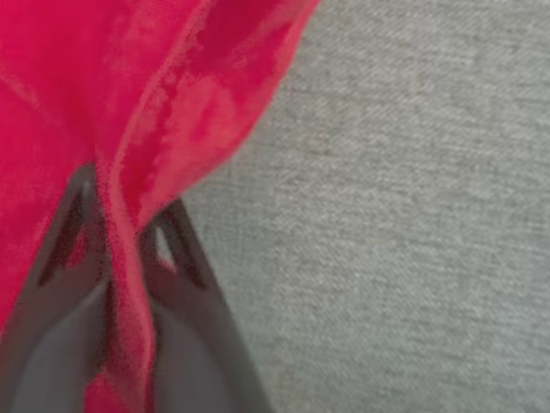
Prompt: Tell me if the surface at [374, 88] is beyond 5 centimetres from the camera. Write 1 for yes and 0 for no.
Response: 1

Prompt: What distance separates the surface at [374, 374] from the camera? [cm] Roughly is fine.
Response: 14 centimetres

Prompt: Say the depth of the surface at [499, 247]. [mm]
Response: 138 millimetres

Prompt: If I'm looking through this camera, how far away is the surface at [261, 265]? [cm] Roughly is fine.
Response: 14 centimetres

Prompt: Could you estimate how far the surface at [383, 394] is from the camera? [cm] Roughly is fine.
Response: 14 centimetres

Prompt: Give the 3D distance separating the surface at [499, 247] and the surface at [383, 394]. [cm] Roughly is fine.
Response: 3 centimetres

